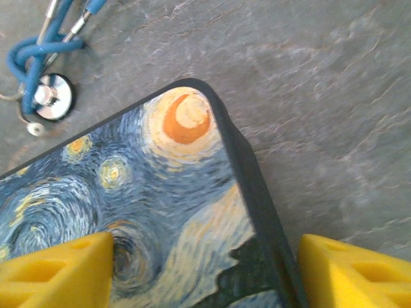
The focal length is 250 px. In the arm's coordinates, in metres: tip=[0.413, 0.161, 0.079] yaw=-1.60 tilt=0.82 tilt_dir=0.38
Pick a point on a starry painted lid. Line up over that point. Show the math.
Starry painted lid: at (153, 185)
Going straight down, the gripper lands at: (209, 246)
Offset right in the picture ≈ -0.017 m
Offset up in the picture ≈ 0.023 m
Picture right, in the arm's axes = (cos(yaw), sin(yaw)) = (cos(-1.60), sin(-1.60)) = (-0.029, -1.000)
Picture up, in the arm's axes = (-sin(yaw), cos(yaw)) = (1.000, -0.029)
Move = offset right × picture right + offset up × picture up = -0.017 × (-0.029, -1.000) + 0.023 × (1.000, -0.029) = (0.023, 0.016) m
Target = tip + move = (0.413, 0.161) + (0.023, 0.016) = (0.436, 0.177) m
Length of the move = √(0.023² + 0.016²) = 0.028 m
Lined up already (within 0.02 m)? 0.028 ≥ 0.02, so no
